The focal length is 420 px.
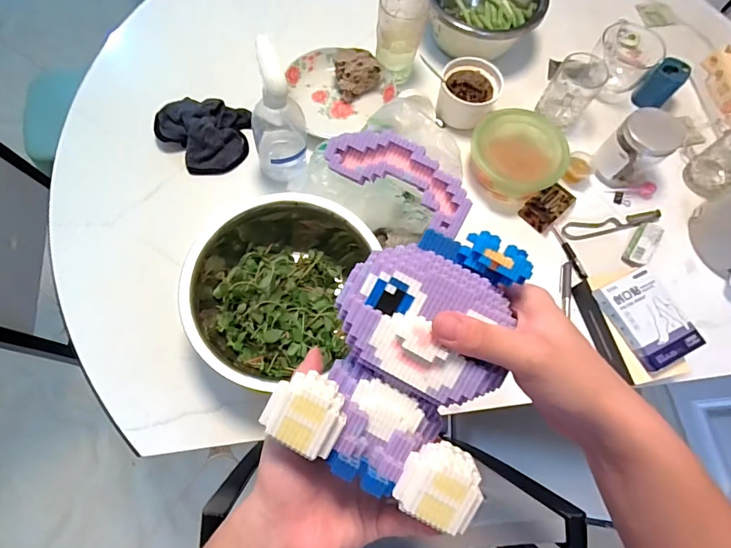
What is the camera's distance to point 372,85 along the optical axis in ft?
2.412

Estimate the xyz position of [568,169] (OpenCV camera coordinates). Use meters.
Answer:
(0.325, -0.168, 0.704)

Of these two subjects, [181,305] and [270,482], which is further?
[181,305]

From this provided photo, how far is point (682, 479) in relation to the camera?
0.782ft

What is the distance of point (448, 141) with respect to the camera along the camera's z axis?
61.3 centimetres

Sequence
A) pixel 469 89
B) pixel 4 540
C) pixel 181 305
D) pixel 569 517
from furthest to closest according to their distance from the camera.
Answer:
pixel 4 540 → pixel 469 89 → pixel 181 305 → pixel 569 517

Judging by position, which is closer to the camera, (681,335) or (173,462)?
(681,335)

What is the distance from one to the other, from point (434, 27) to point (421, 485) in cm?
76.6

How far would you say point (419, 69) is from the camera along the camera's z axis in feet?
2.540

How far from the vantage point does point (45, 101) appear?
0.992 meters

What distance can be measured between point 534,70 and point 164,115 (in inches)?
26.34

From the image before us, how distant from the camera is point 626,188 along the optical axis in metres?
0.733

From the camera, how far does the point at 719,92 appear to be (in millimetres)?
765

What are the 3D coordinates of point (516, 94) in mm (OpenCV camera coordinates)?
(279, -334, 808)

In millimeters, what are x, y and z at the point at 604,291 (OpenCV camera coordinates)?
(317, 24, 586)

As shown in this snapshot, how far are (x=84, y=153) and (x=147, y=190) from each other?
0.368 ft

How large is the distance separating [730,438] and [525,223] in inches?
37.44

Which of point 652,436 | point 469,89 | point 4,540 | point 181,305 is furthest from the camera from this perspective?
point 4,540

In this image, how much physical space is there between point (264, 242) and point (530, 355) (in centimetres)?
45.7

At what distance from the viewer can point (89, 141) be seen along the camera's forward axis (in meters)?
0.663

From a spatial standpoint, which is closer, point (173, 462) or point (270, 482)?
point (270, 482)

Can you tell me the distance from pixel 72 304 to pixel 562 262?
0.723 metres

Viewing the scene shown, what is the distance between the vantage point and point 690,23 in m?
0.887
